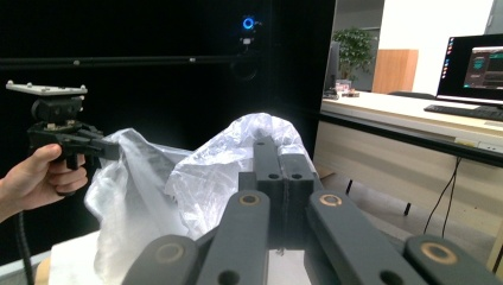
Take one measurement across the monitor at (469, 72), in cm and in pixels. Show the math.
Real size ≈ 35.3 cm
Edges: (469, 36), (469, 97)
Size in the image = 97 - 36 = 61 px
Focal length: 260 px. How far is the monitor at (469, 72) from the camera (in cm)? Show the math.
Distance from the camera = focal length · real size / size in the image = 260 · 35.3 / 61 = 150.5 cm
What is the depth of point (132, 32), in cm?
126.3
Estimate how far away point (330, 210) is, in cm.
6.6
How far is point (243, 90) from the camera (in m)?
1.71
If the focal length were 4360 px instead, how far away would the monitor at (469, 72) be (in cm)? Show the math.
Distance from the camera = focal length · real size / size in the image = 4360 · 35.3 / 61 = 2523.1 cm
